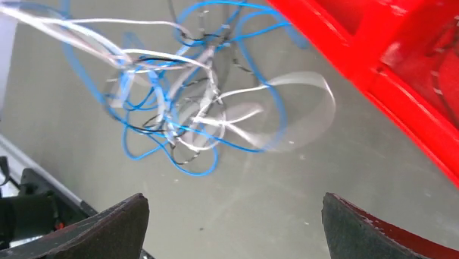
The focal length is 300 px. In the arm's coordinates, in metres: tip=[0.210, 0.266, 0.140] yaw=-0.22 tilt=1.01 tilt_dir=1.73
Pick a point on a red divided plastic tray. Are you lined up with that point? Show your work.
Red divided plastic tray: pixel (376, 25)
Where the gripper would land if lowered vertically: (310, 187)
Offset right in the picture ≈ 0.062 m
Offset up in the picture ≈ 0.099 m
Picture right, in the arm's axes = (cos(yaw), sin(yaw)) = (cos(-0.22), sin(-0.22)) = (0.976, -0.218)
Picture up, in the arm's axes = (-sin(yaw), cos(yaw)) = (0.218, 0.976)
Move = offset right * picture right + offset up * picture up = 0.062 * (0.976, -0.218) + 0.099 * (0.218, 0.976) = (0.082, 0.083) m
Goal = tip + move = (0.210, 0.266) + (0.082, 0.083) = (0.292, 0.349) m
Length of the move = sqrt(0.082^2 + 0.083^2) = 0.117 m
Lined up (within 0.02 m)? 0.117 >= 0.02, so no
